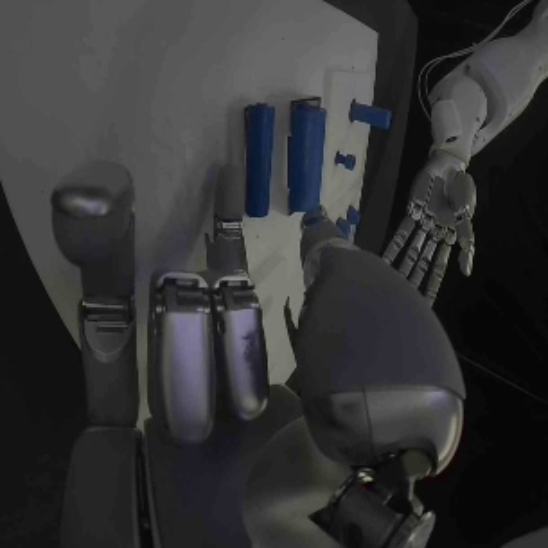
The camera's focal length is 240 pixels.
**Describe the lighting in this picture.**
The scene is dimly lit, with muted tones and very dark areas around the edges.

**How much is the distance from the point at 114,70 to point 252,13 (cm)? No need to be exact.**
~9 centimetres

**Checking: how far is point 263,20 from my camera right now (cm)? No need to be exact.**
~12 centimetres

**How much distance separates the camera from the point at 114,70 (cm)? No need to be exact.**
~7 centimetres

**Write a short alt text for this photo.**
A grey robotic hand reaches toward blue parts on a pale surface, with a white robotic arm off to the right.

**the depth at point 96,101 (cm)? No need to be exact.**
~7 centimetres

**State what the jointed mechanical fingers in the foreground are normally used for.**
Gripping and handling objects

